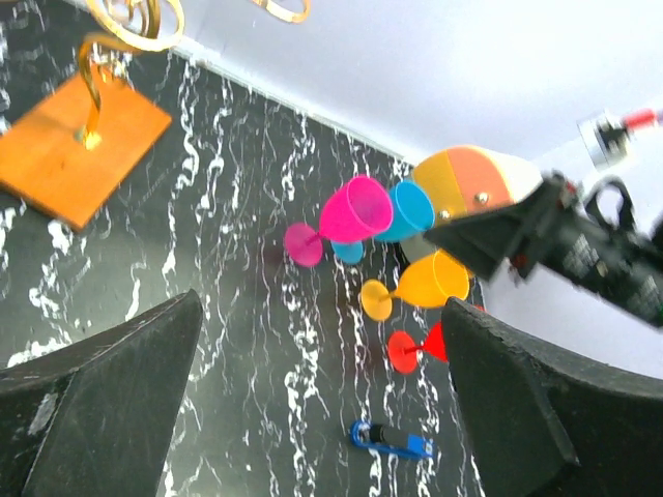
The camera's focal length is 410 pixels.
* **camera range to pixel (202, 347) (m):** 0.52
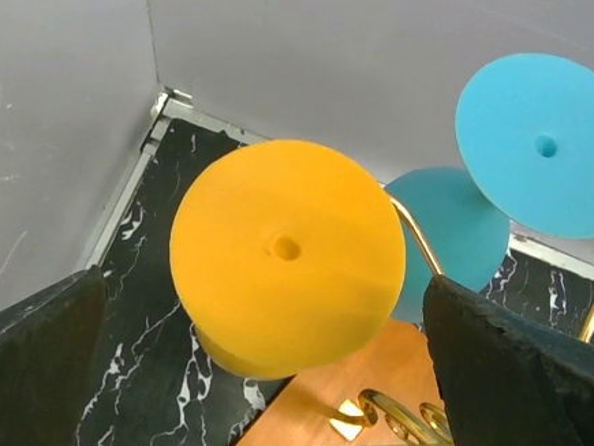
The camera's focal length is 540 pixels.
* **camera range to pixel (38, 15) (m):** 0.29
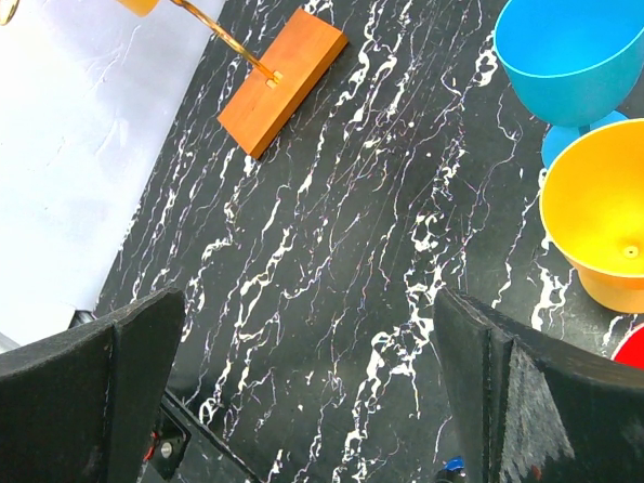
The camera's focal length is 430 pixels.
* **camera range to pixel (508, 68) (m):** 0.26
